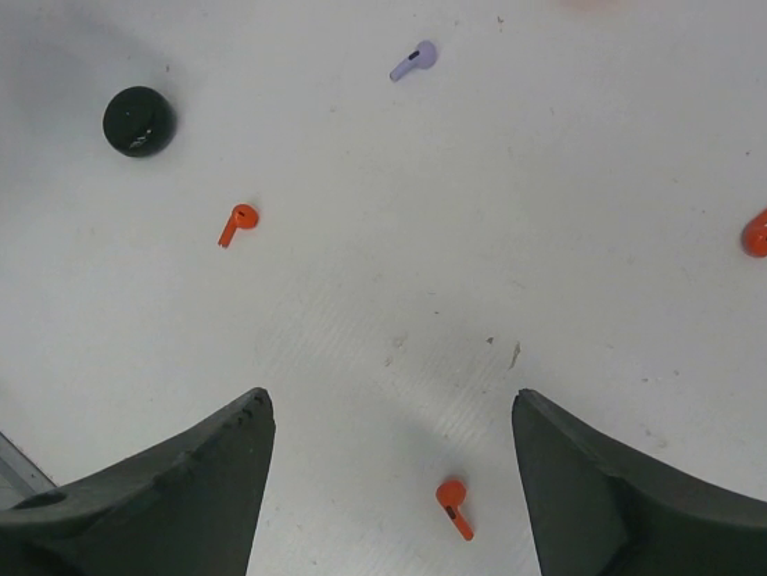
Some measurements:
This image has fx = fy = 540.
How far left or right of the fingertips is the lavender earbud?
It comes to 1.6 centimeters right.
How far forward must the end effector still travel before its fingertips draw even with the lavender earbud?
Roughly 27.2 centimeters ahead of the tips.
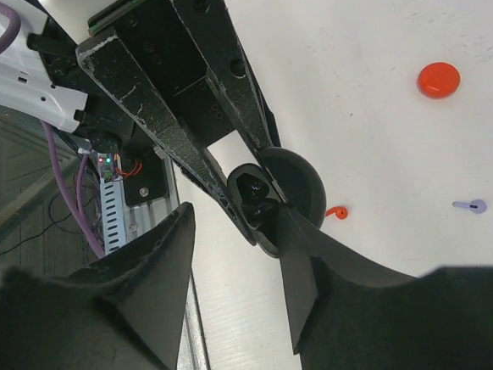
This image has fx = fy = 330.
How far left or right of the fingertips is the red disc @ (438, 81)?
It comes to 26.2 centimeters right.
How far forward must the end effector still travel before its fingertips draw even with the red disc @ (438, 81)?
Roughly 27.9 centimeters ahead of the tips.
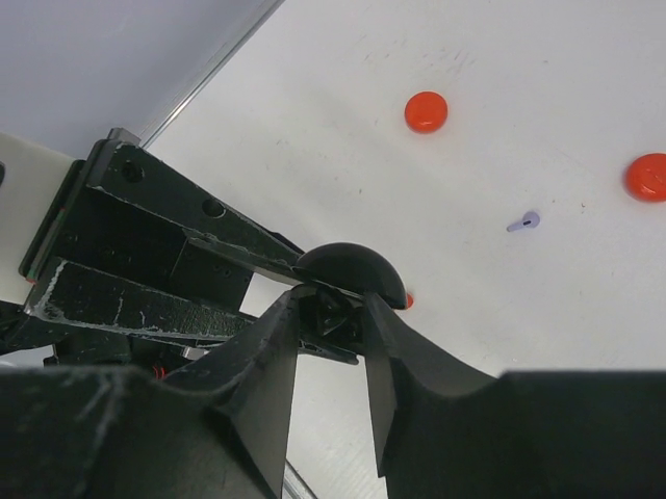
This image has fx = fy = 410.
How far left or right of the fingertips is the red disc @ (646, 174)?
It comes to 30.6 centimeters right.
How far forward must the end effector still travel before its fingertips draw even with the red disc @ (646, 174)?
Roughly 22.7 centimeters ahead of the tips.
